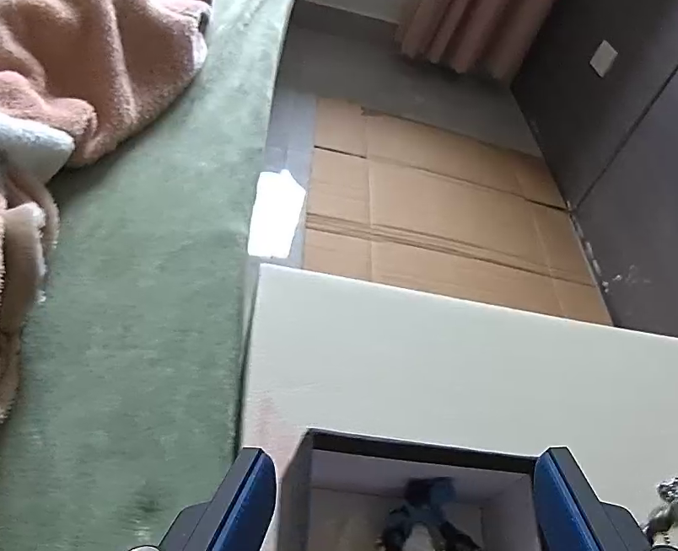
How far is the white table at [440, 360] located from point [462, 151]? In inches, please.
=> 44.6
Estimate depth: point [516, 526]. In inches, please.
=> 7.5
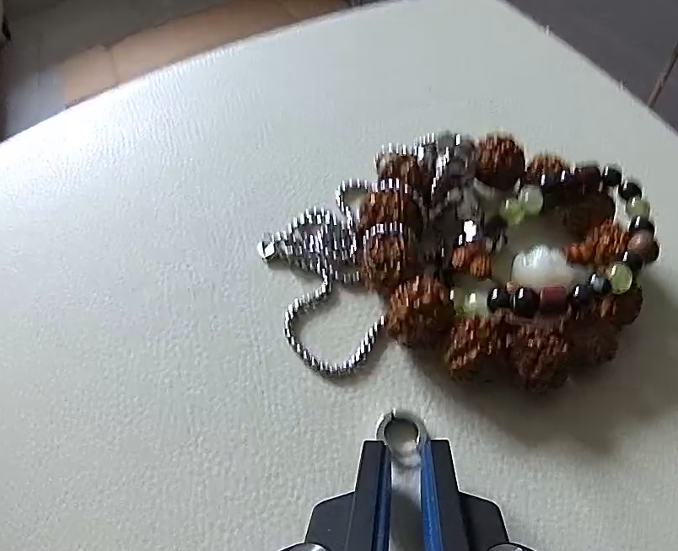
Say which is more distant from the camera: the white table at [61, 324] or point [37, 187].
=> point [37, 187]
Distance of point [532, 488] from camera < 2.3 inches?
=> No
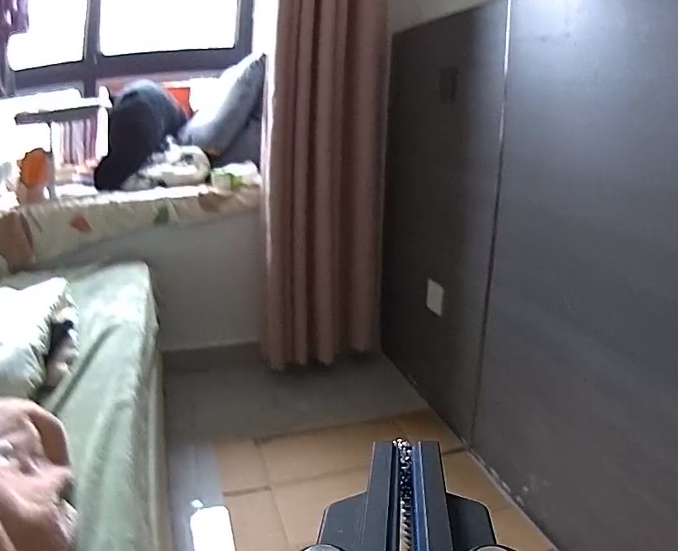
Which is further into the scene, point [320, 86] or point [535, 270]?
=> point [320, 86]
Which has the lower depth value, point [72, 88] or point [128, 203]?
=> point [128, 203]
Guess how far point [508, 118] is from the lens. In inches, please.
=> 42.9
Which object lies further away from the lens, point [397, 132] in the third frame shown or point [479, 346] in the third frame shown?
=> point [397, 132] in the third frame shown
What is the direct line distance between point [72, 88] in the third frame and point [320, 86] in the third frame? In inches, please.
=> 59.4
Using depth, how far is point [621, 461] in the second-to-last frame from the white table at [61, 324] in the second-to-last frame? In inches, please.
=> 6.8
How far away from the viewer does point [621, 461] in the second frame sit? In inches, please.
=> 4.7
